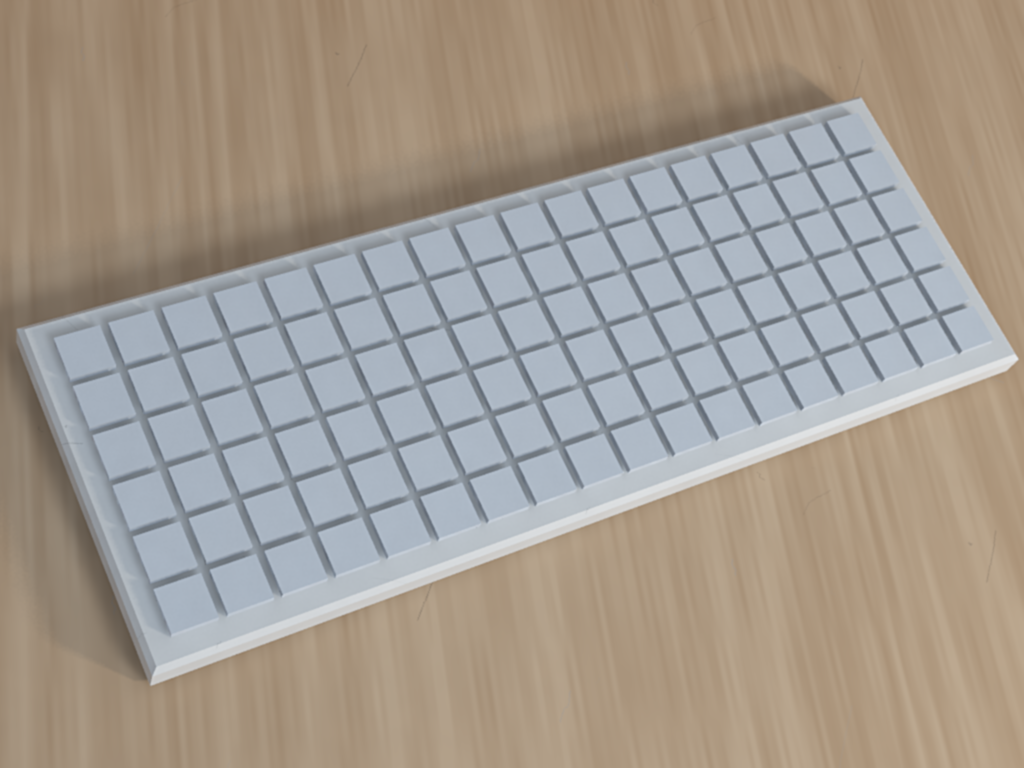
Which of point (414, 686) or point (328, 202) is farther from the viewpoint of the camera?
point (328, 202)

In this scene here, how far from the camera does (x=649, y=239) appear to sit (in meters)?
0.665

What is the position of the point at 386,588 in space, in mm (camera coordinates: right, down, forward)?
(-42, 68, 581)

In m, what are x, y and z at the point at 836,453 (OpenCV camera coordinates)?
(0.123, 0.026, 0.663)

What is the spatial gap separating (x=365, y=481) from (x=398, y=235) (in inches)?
3.99

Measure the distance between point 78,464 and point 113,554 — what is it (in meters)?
0.033

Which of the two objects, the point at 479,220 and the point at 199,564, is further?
the point at 479,220

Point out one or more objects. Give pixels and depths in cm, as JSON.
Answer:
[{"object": "keyboard", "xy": [496, 376], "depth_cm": 62.2}]

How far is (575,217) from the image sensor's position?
2.168 feet

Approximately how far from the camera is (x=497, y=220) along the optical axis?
2.149ft

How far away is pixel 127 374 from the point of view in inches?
23.24

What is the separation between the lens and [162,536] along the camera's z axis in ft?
1.853

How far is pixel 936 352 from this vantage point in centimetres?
67.4

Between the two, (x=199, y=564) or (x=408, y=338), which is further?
(x=408, y=338)

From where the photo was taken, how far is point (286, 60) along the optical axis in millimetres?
681

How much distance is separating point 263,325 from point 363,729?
0.145m

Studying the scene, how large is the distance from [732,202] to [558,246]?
0.079 metres

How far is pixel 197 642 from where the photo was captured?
555 mm
